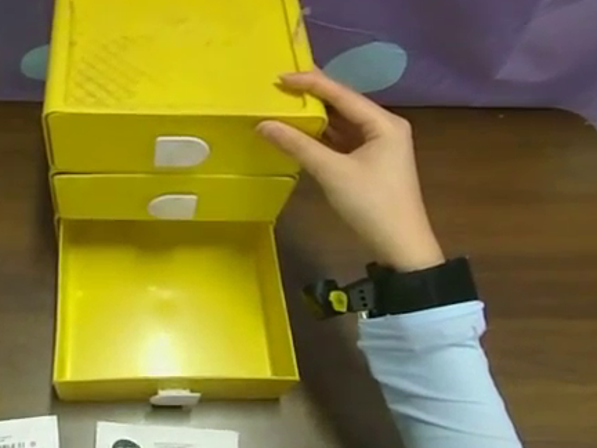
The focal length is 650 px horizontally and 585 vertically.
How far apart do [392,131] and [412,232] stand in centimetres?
7.2

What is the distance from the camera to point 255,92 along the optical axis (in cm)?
44.8

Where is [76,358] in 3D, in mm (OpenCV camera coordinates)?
(-183, 126, 522)

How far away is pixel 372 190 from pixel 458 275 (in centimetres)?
7.5

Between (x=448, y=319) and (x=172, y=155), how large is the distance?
0.679 feet

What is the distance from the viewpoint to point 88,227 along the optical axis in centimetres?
58.3

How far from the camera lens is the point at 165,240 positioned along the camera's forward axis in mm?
598

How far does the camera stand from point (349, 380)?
1.934 feet

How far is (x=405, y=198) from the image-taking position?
43.6 cm

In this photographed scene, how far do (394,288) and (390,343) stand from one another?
41 mm

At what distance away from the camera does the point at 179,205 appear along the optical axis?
1.651 feet

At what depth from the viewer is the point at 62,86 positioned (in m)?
0.409

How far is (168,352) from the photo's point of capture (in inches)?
21.56

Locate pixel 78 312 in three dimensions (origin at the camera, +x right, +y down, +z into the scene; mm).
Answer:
(-190, 87, 548)

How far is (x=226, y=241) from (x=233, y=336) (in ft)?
0.326

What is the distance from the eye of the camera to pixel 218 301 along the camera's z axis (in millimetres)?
583

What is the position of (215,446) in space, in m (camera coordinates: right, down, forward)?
(-0.064, 0.193, 0.511)
